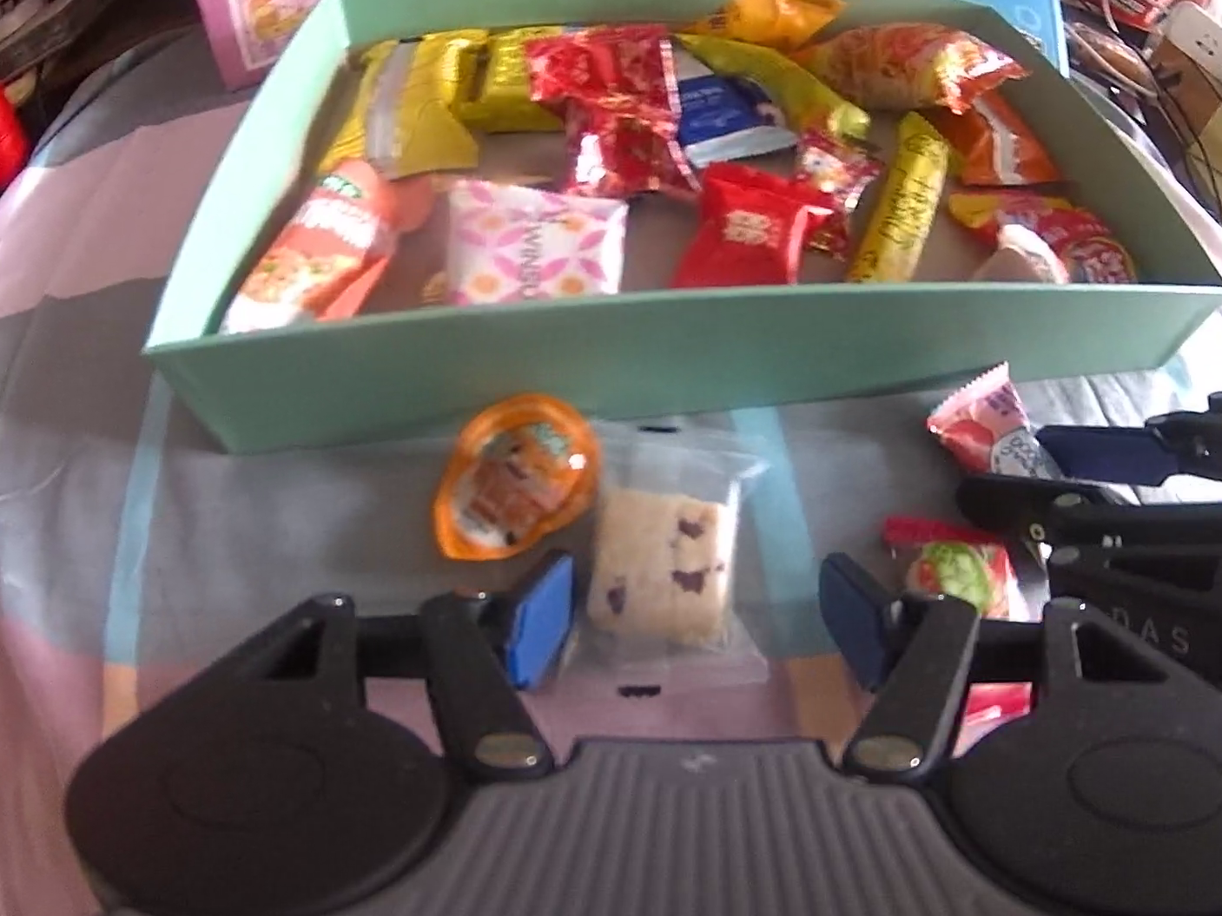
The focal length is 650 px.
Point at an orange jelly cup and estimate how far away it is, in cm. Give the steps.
Position in the image: (517, 490)
Opposite edges: (471, 419), (545, 536)
Size in the image = √((545 − 471)² + (536 − 419)²) = 138 px
True size ≈ 3.7 cm
Depth = focal length × true size / size in the image = 650 × 3.7 / 138 = 17.4 cm
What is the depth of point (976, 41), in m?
0.257
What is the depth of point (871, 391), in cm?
20.9
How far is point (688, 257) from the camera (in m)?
0.212
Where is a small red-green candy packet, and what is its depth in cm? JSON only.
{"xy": [951, 576], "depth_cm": 16.6}
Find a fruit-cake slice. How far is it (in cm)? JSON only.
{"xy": [669, 576], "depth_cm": 15.2}
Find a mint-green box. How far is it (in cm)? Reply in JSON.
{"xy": [604, 372], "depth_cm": 17.0}
